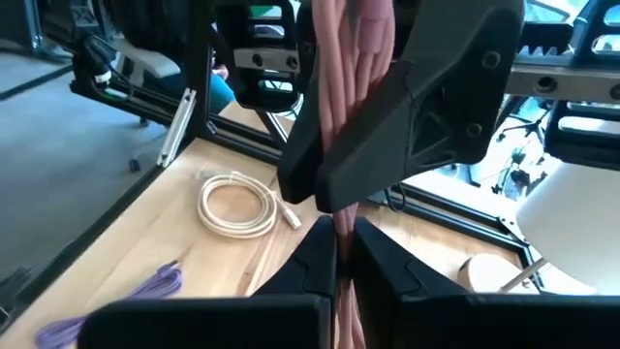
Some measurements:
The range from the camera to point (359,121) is 79 mm.
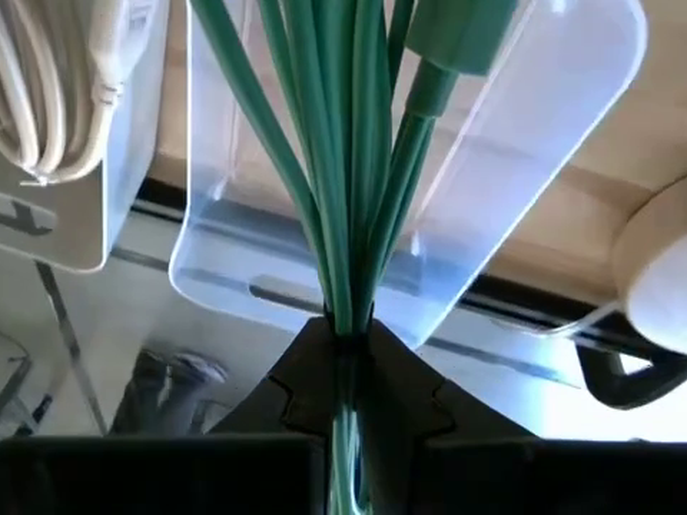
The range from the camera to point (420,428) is 61 mm.
